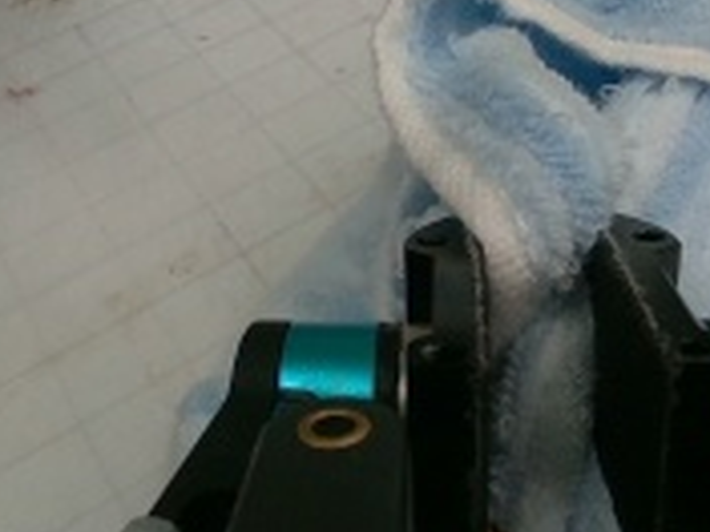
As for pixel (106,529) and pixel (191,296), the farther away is pixel (191,296).
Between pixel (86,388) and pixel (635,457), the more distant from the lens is pixel (86,388).
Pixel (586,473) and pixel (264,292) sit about 113 mm from each other.
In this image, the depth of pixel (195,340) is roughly 195 mm.
